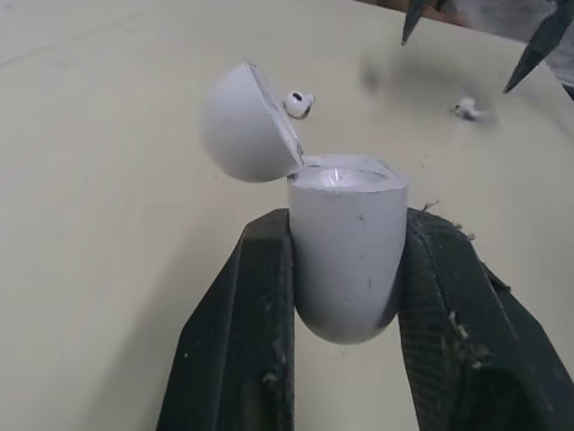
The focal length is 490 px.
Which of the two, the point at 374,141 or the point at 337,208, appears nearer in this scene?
the point at 337,208

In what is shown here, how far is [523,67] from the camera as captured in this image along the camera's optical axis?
347mm

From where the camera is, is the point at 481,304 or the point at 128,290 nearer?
the point at 481,304

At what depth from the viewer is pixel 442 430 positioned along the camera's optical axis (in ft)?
0.219

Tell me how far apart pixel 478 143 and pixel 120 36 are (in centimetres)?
27.5

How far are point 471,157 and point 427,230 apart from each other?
25.7 centimetres

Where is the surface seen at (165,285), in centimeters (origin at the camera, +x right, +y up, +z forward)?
(-4.5, -2.6, 18.5)

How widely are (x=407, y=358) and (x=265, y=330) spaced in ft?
0.092

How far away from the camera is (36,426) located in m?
0.138

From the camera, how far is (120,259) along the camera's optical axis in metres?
0.191

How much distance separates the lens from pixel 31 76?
29.2 cm

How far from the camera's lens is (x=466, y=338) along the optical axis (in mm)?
61

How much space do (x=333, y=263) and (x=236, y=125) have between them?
0.027 m

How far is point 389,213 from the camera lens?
0.244 feet

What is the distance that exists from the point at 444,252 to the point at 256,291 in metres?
0.029

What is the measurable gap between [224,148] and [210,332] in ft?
0.100

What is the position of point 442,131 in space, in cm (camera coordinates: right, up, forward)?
(10.8, 5.8, 33.5)

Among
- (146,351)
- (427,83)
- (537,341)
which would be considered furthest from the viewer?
(427,83)

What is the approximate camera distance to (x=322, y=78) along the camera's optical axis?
1.213 feet

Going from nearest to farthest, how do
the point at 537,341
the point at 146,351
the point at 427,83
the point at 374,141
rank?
the point at 537,341 → the point at 146,351 → the point at 374,141 → the point at 427,83

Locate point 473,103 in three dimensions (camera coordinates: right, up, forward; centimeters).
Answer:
(15.0, 9.1, 38.6)

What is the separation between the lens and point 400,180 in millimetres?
78

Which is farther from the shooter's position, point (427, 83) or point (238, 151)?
point (427, 83)
